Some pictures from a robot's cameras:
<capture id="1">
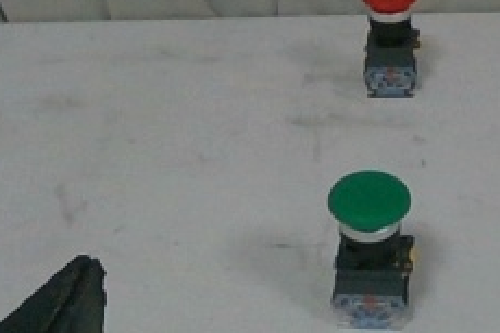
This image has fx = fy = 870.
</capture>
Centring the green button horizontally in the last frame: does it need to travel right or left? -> left
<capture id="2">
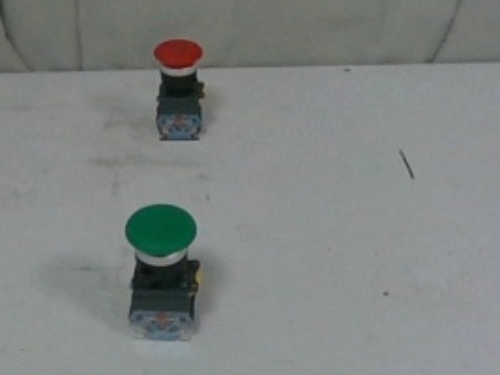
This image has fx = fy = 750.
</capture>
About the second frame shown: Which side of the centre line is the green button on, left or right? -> left
